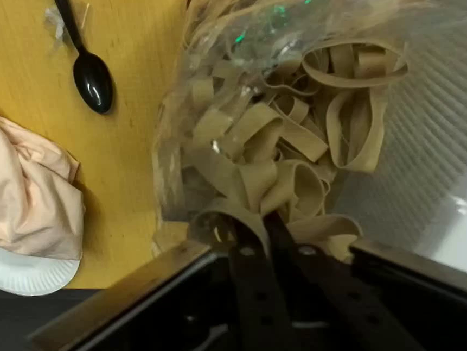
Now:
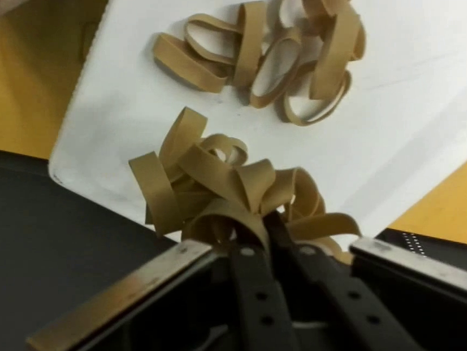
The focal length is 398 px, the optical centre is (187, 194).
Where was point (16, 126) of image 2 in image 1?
hidden
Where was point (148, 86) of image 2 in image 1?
out of view
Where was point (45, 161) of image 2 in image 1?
hidden
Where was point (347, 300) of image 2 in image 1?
on the gripper
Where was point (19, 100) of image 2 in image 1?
hidden
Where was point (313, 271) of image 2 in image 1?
on the gripper
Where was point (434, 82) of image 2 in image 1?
out of view
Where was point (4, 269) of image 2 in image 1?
out of view
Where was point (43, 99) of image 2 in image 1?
hidden
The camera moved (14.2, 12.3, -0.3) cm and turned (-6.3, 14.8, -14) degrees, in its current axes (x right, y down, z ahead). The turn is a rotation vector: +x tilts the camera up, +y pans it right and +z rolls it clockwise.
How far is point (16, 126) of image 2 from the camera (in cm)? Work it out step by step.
Match in image 1: hidden, so can't triangulate
Depth by eye: about 50.2 cm
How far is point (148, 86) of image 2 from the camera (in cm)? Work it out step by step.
Match in image 1: out of view, so can't triangulate
Depth by eye: about 28.5 cm
